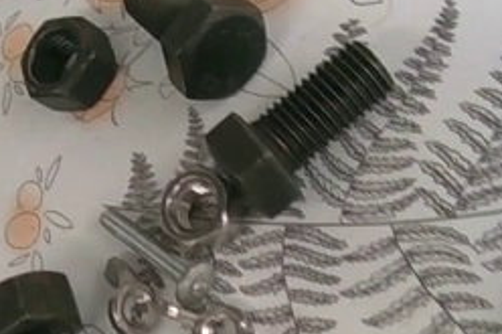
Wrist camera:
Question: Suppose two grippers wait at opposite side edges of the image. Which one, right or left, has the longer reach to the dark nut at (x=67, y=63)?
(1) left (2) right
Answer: (2) right

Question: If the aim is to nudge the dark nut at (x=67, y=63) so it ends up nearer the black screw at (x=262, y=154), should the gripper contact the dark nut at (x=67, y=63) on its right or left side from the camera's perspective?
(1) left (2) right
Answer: (1) left

